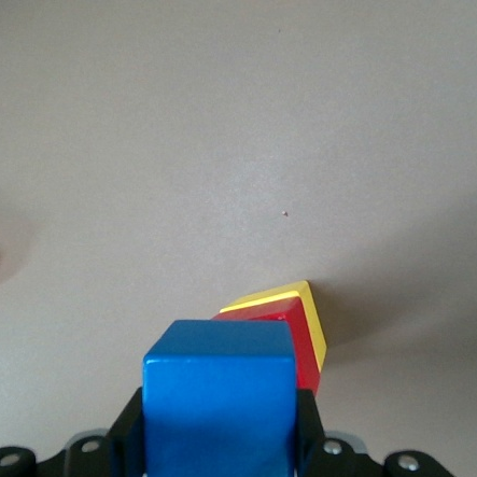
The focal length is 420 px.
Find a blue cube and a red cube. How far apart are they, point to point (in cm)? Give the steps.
Blue cube: at (221, 409), depth ≈ 13.2 cm
Red cube: at (305, 347), depth ≈ 21.5 cm
Difference in the image plane ≈ 3.7 cm
Depth difference = 21.5 - 13.2 = 8.3 cm
Total distance = √(difference in the image plane² + depth difference²) = √(3.7² + 8.3²) = 9.1 cm
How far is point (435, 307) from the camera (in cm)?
26.1
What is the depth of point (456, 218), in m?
0.255
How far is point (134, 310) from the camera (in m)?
0.310
